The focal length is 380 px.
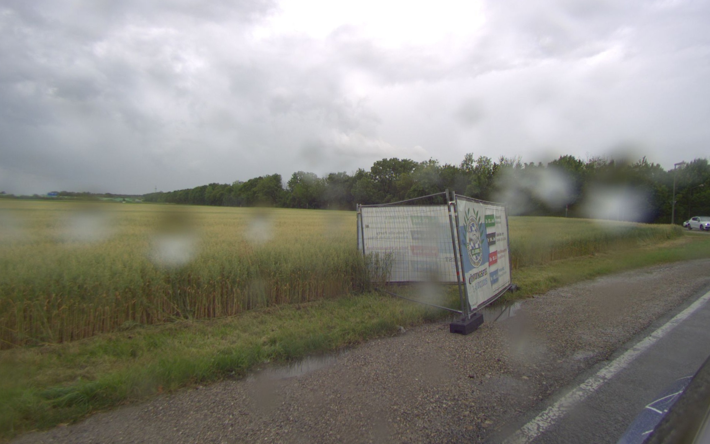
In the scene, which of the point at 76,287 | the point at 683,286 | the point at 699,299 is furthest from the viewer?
the point at 683,286

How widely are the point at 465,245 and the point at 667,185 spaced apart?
2878 inches

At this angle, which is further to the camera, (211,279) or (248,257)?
(248,257)

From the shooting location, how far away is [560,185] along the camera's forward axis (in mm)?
69314

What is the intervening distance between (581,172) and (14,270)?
7880 cm

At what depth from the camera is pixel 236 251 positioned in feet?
23.7

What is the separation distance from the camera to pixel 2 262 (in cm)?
541

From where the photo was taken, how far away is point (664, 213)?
64856mm

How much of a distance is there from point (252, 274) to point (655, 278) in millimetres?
10681

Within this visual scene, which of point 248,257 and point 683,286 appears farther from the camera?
point 683,286

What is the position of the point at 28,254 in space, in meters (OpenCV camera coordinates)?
(-5.31, 0.51, 6.16)

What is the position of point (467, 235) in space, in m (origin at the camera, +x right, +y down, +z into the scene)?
(1.75, 0.20, 5.94)

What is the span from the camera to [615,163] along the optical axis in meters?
66.4

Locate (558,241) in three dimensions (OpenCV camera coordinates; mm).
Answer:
(8273, 774, 15495)

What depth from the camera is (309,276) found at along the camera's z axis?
7830 mm

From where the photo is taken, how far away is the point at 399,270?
8949 millimetres

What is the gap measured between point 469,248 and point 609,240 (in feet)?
56.3

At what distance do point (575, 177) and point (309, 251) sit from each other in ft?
238

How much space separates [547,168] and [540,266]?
7232 cm

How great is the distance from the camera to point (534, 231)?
54.7 feet

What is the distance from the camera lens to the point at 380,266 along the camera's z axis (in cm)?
890

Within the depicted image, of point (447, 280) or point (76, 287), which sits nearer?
point (76, 287)

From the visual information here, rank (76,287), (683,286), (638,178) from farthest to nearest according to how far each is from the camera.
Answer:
(638,178), (683,286), (76,287)
